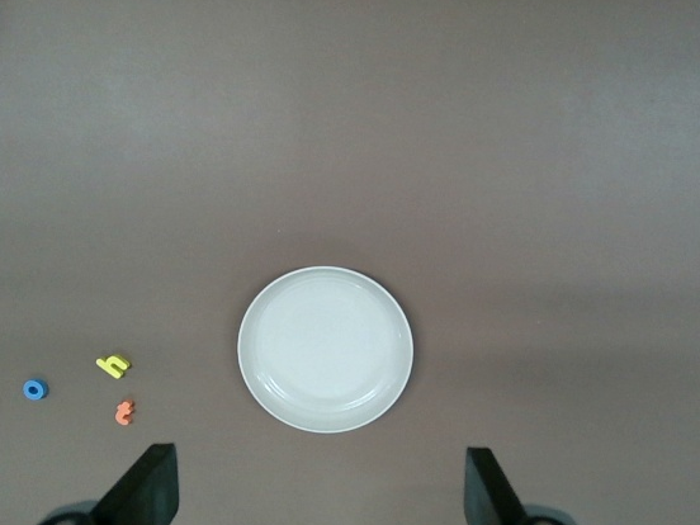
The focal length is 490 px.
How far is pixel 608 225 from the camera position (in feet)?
1.77

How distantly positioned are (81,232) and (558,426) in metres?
0.61

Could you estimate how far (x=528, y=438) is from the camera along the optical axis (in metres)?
0.58

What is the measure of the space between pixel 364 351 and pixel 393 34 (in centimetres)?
34.8

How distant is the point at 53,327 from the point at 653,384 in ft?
2.36

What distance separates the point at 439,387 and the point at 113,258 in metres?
0.41

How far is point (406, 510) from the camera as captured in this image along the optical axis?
23.96 inches

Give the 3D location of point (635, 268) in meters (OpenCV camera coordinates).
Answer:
(0.324, 0.007, 0.547)

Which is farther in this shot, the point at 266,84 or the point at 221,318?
the point at 221,318

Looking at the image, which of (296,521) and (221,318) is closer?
(221,318)

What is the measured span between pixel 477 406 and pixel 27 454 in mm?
571

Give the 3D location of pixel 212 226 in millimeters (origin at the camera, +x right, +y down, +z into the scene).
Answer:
(-156, -41, 561)

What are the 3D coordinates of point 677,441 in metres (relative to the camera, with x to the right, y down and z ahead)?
(0.399, 0.218, 0.577)

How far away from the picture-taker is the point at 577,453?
0.58 meters

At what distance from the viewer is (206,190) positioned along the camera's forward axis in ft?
1.82

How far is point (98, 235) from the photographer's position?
22.38 inches

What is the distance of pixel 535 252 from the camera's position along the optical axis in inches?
21.62

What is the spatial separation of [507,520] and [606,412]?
0.55 metres

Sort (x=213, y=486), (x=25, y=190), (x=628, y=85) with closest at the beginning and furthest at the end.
(x=628, y=85), (x=25, y=190), (x=213, y=486)

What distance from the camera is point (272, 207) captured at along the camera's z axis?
0.55 meters

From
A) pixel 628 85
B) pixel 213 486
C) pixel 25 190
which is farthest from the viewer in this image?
pixel 213 486

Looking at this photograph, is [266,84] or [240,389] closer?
[266,84]

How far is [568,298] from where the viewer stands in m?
0.56
